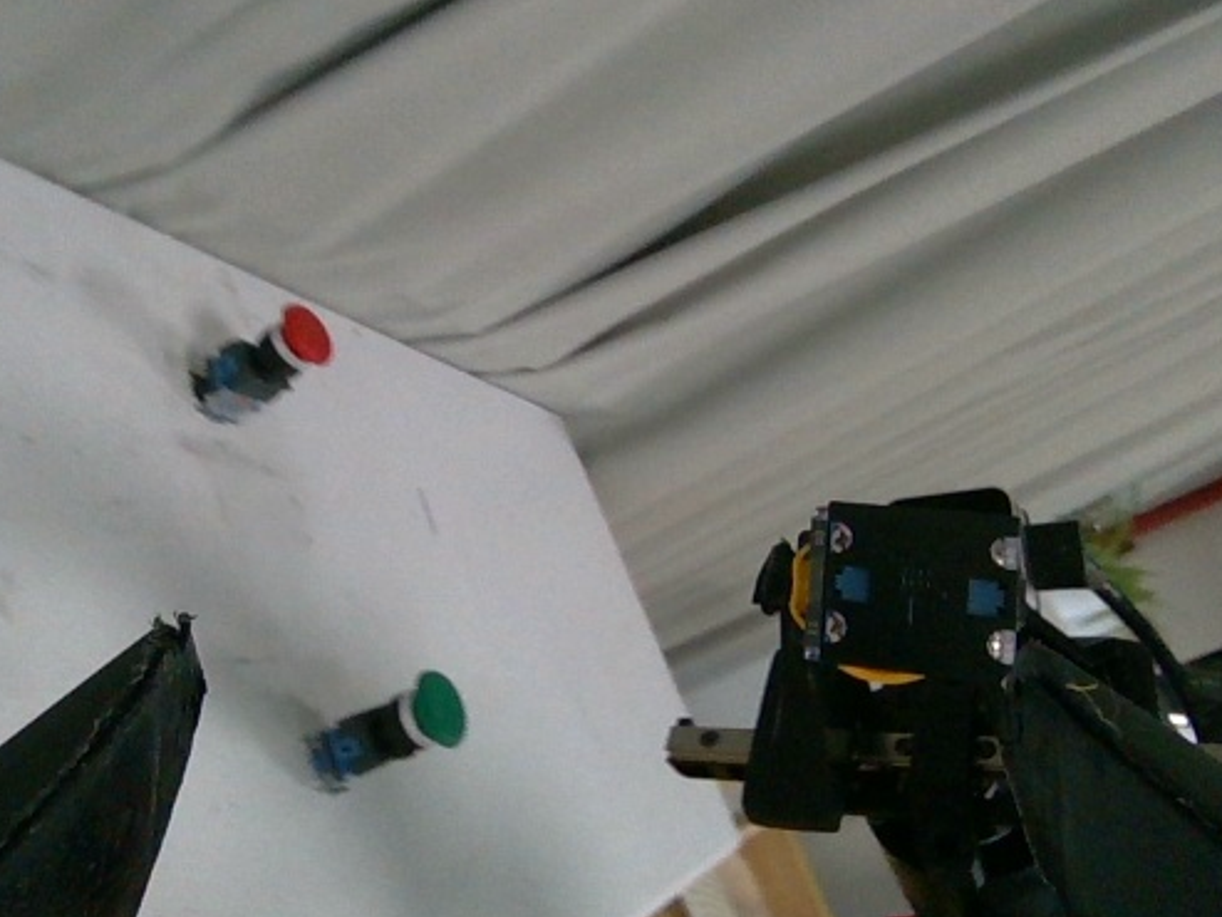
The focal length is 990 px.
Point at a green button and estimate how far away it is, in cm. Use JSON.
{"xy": [439, 710], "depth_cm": 47.7}
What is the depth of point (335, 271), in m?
0.69
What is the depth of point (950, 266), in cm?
94.6
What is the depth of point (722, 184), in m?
0.72
